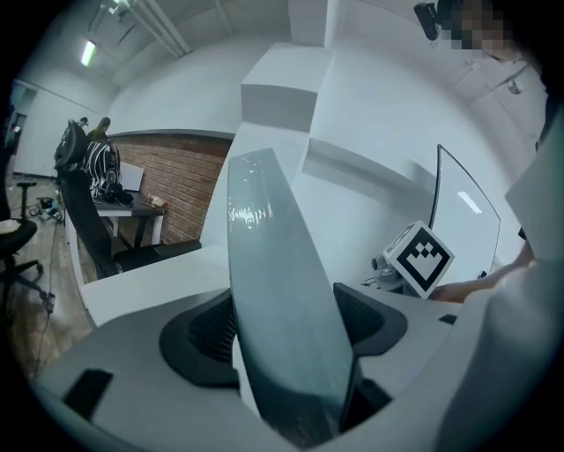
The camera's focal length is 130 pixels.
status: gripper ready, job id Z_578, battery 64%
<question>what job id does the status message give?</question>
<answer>job id Z_578</answer>
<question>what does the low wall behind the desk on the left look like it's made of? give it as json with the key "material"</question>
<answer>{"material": "brick"}</answer>
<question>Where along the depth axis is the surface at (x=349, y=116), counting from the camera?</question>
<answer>23in</answer>
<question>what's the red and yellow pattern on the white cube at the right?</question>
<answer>the pattern on the cube is actually black and white, not red and yellow.</answer>
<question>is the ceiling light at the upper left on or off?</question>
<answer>the ceiling light is on.</answer>
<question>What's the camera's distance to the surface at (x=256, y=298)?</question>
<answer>3in</answer>
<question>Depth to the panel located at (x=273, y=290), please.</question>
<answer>4in</answer>
